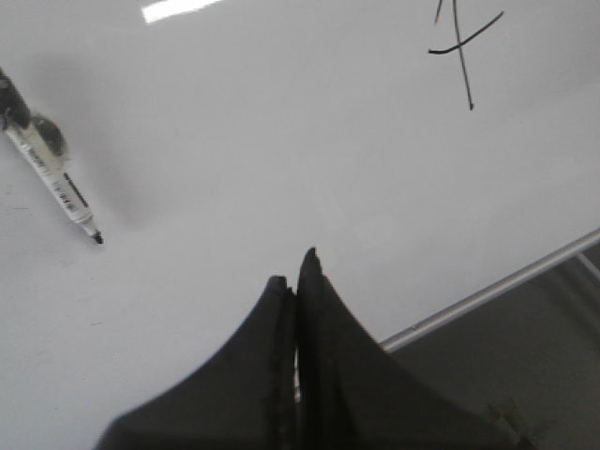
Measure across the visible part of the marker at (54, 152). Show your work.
Actual size ≈ 2.7 cm
Edges: (34, 168), (66, 144)
Apparent size = √((66 − 34)² + (168 − 144)²) = 40 px
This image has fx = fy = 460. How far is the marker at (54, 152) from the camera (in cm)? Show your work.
Distance from the camera = focal length × actual size ÷ apparent size = 460 × 2.7 ÷ 40 = 31.1 cm
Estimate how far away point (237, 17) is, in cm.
33.5
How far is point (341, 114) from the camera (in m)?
0.387
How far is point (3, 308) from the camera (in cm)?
34.7
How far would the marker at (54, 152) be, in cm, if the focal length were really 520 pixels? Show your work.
Distance from the camera = focal length × actual size ÷ apparent size = 520 × 2.7 ÷ 40 = 35.1 cm
